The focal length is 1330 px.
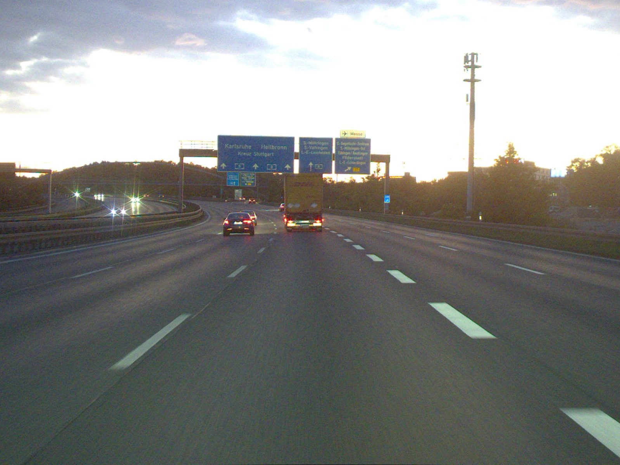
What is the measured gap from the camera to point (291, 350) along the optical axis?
14081 millimetres

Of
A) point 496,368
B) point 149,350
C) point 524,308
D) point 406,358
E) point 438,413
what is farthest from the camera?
point 524,308

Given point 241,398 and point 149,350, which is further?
point 149,350

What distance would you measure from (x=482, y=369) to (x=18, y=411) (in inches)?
183

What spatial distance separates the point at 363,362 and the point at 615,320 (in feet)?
19.6

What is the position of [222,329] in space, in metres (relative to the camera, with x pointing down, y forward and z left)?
(1.20, 16.49, 1.09)

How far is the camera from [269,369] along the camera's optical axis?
40.9ft

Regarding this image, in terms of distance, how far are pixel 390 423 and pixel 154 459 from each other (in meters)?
2.01

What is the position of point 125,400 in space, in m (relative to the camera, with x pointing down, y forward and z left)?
(1.31, 10.51, 1.46)

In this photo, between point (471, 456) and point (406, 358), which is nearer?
point (471, 456)

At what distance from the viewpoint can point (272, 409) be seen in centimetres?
1000

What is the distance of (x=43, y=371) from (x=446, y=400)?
4.07 m

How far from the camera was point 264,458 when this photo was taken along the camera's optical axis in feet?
26.5

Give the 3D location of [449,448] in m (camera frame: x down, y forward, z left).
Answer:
(1.37, 8.42, -0.88)

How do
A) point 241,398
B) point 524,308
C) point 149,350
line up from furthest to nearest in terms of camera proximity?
point 524,308 > point 149,350 > point 241,398

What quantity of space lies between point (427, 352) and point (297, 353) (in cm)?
136

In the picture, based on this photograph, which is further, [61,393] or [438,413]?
[61,393]

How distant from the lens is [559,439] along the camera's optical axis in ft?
28.8

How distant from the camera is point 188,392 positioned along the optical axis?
35.8ft

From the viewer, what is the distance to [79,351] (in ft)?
46.5

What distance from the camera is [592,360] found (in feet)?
43.4

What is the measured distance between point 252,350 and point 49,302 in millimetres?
8227

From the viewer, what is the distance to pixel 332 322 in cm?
1723
